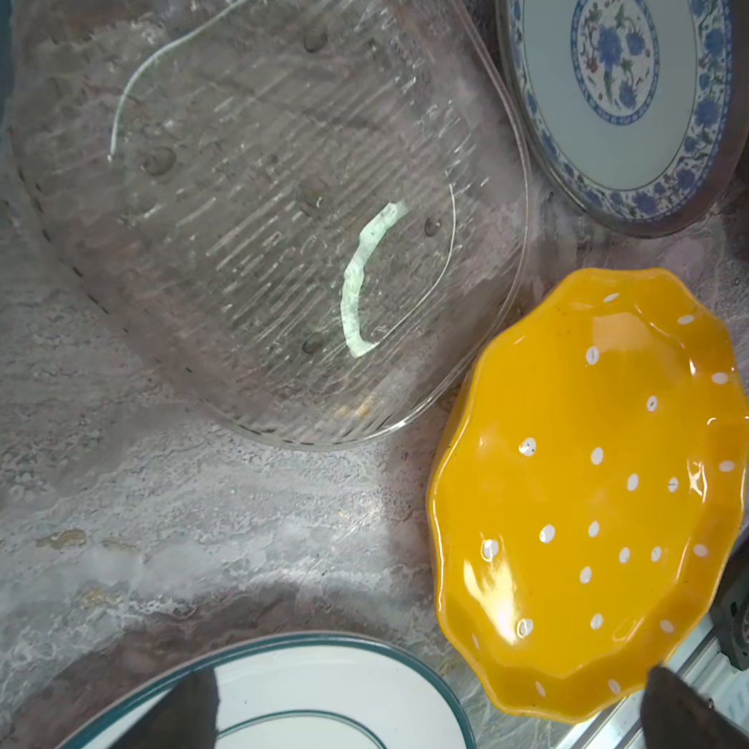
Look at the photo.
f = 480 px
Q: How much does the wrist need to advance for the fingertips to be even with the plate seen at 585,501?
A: 12.9 centimetres
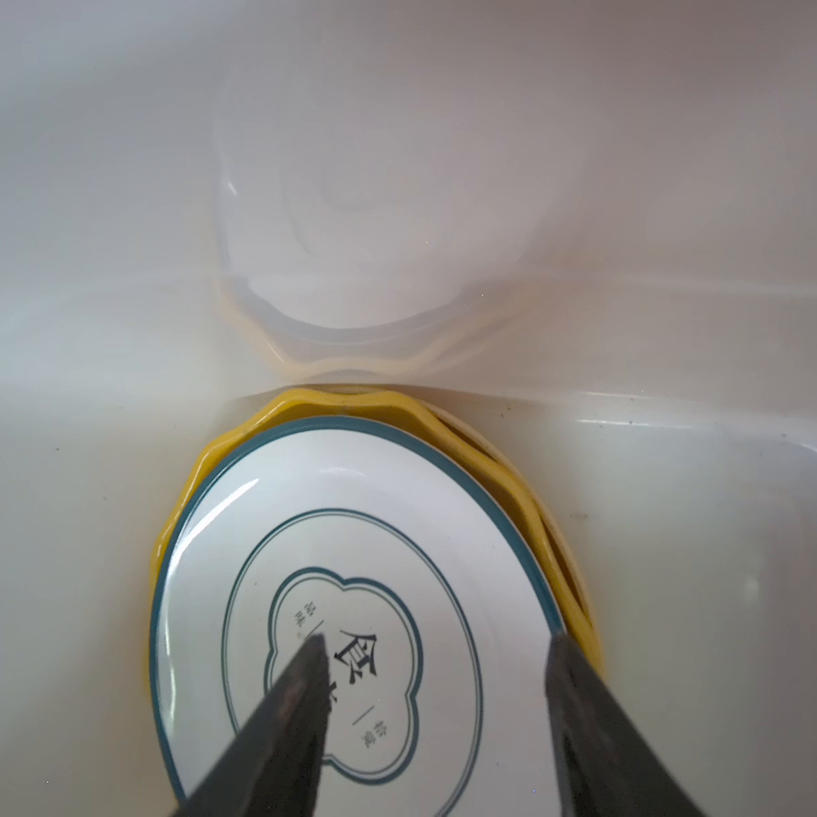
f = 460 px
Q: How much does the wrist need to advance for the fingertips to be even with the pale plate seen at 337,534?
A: 8.1 centimetres
